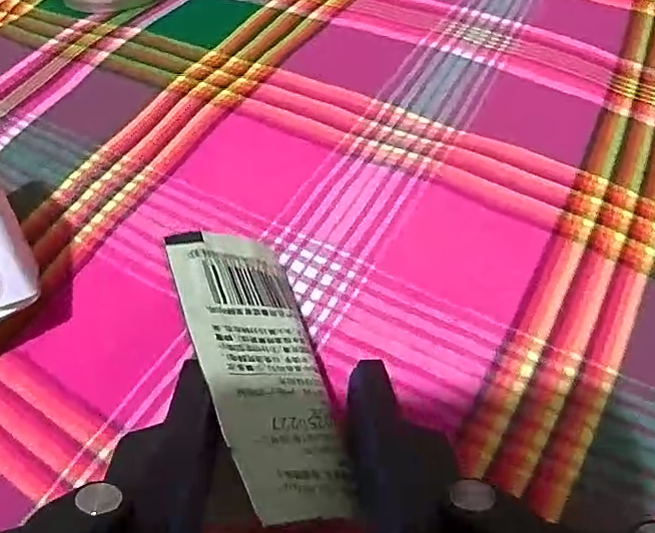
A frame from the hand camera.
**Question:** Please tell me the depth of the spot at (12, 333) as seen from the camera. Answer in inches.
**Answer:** approx. 6.1 inches

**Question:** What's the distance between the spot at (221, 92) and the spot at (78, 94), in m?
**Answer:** approx. 0.058 meters

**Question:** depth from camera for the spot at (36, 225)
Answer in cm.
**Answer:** approx. 17.7 centimeters

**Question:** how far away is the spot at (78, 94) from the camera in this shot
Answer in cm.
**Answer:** approx. 21.5 centimeters

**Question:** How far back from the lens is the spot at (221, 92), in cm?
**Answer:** approx. 21.1 centimeters

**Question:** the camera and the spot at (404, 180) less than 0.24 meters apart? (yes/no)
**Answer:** yes

